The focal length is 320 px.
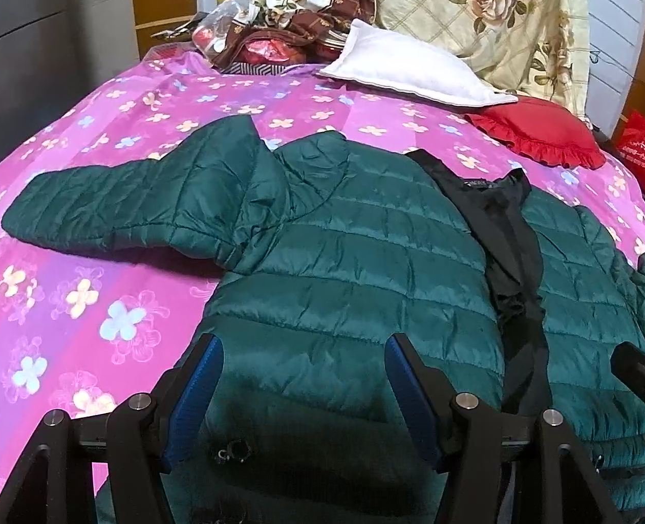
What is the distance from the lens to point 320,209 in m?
0.274

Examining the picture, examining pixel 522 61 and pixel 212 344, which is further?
pixel 522 61

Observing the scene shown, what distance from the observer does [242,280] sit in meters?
0.217

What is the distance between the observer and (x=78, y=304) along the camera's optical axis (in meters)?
0.217

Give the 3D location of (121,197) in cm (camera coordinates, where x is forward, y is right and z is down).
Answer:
(26.1, -19.8, -6.4)

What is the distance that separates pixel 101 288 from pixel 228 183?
0.493 ft

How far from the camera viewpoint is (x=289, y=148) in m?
0.335

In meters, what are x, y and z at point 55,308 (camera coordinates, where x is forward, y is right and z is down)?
(0.209, -0.243, 0.044)

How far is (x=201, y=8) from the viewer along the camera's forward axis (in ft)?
2.804

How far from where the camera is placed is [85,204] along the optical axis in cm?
26.6

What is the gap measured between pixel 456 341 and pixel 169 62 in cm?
92.9

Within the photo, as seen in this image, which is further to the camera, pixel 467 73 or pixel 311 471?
pixel 467 73

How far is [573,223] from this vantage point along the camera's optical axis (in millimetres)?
310

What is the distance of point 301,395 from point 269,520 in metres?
0.075

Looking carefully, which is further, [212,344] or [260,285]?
[260,285]

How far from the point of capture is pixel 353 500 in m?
0.128

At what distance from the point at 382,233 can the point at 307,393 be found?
14.9cm

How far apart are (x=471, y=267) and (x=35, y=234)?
45.3 centimetres

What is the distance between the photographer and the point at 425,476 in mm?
137

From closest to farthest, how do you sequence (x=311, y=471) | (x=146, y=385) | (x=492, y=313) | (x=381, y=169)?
(x=311, y=471) → (x=146, y=385) → (x=492, y=313) → (x=381, y=169)

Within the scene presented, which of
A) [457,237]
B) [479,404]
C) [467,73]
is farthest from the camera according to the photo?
[467,73]

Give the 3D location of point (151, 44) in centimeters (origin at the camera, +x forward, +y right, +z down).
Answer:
(96.6, -72.3, -93.9)

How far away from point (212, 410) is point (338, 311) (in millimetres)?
101
